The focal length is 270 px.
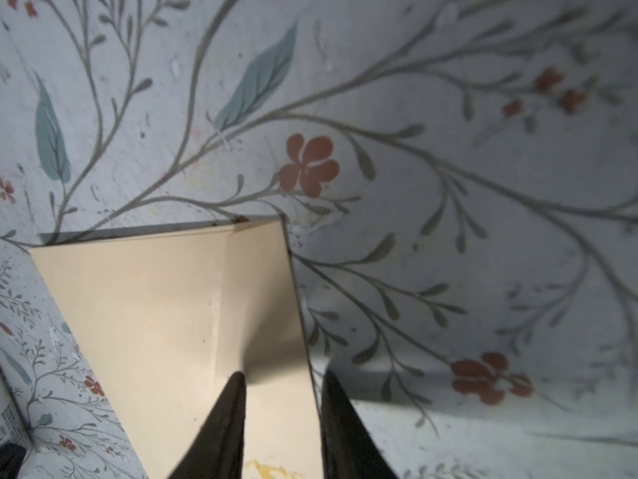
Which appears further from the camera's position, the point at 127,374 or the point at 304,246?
the point at 127,374

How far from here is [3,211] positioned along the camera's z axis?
0.097 meters

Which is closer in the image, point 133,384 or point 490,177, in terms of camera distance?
point 490,177

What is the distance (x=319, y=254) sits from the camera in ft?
0.256

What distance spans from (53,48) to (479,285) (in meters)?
0.134

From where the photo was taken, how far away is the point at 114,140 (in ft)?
0.249

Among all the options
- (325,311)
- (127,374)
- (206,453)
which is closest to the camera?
(206,453)

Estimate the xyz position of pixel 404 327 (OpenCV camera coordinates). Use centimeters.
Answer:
(2.4, 2.4, 8.2)

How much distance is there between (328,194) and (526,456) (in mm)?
94

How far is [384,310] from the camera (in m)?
0.081

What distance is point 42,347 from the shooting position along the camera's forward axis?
0.130 m

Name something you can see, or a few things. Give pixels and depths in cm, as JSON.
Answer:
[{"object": "envelope", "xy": [180, 310], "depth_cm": 9.8}]

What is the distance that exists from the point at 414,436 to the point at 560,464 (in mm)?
38

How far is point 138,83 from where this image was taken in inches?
2.68

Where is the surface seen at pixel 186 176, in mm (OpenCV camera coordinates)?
(-40, -18, 76)

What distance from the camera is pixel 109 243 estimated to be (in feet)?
0.302

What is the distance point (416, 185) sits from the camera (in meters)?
0.067

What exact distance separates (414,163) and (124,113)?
82 mm
